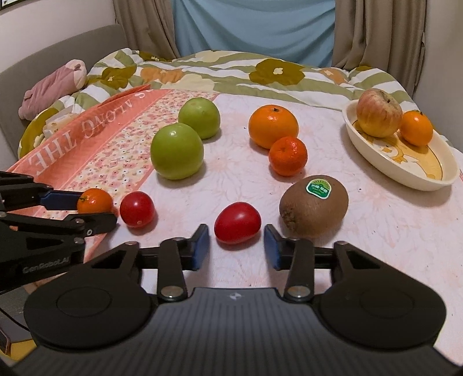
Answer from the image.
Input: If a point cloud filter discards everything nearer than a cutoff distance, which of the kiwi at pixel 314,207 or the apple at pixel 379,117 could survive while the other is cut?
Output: the apple
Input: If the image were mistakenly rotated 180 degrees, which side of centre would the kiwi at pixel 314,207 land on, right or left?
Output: left
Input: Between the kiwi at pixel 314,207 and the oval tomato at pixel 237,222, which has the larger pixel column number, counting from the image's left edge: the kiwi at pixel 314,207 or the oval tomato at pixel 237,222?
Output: the kiwi
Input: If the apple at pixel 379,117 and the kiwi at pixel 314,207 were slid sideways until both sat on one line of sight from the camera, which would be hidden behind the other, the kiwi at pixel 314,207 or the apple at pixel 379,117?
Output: the apple
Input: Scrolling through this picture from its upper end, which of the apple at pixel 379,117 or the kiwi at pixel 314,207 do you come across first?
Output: the apple
